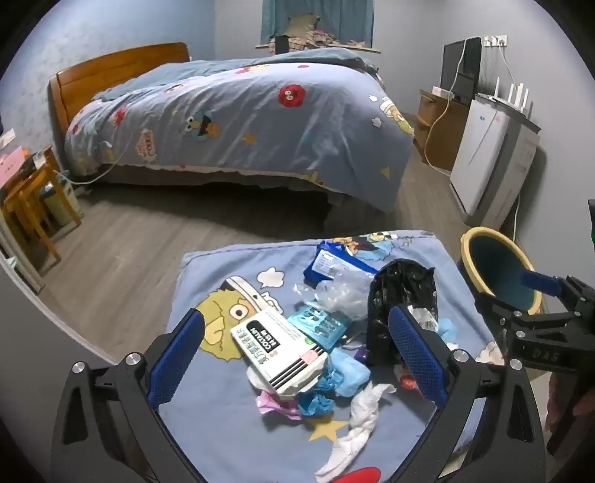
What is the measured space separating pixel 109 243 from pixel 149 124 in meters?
0.531

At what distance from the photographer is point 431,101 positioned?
1109 mm

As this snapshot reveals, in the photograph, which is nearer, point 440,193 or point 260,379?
point 260,379

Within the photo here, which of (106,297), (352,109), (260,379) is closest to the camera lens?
(260,379)

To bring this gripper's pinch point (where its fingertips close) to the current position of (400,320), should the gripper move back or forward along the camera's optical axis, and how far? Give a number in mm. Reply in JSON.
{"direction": "back", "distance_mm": 32}

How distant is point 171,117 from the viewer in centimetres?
66.0

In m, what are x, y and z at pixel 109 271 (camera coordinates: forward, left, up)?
(0.646, 0.716, -0.099)

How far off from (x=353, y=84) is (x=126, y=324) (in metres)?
0.963

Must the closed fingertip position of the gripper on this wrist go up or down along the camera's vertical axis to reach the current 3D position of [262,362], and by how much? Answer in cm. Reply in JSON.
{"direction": "down", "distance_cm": 10.2}

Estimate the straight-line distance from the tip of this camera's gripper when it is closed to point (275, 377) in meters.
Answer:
0.144

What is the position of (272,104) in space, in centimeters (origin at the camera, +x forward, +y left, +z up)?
(56.8, 7.3, 40.8)

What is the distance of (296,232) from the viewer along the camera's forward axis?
803 mm

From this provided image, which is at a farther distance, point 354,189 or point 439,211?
point 439,211

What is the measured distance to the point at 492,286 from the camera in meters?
0.470

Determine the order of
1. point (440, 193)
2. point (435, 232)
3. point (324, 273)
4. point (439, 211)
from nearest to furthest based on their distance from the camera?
point (324, 273) < point (435, 232) < point (439, 211) < point (440, 193)

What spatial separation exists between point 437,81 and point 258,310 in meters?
3.362

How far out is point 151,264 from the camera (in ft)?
2.229

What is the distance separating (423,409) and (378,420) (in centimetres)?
6.7

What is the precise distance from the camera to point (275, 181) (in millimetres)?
733

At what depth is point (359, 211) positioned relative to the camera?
0.745 meters

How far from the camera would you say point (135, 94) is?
720 mm

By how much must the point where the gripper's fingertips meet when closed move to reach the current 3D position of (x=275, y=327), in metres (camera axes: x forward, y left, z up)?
(0.155, 0.029, -0.073)

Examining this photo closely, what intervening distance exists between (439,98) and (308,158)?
116.5cm

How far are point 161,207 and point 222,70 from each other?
2.322ft

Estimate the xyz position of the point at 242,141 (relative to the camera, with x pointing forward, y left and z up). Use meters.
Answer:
(0.645, 0.171, 0.322)

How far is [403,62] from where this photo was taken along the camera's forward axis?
6.506ft

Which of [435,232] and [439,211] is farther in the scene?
[439,211]
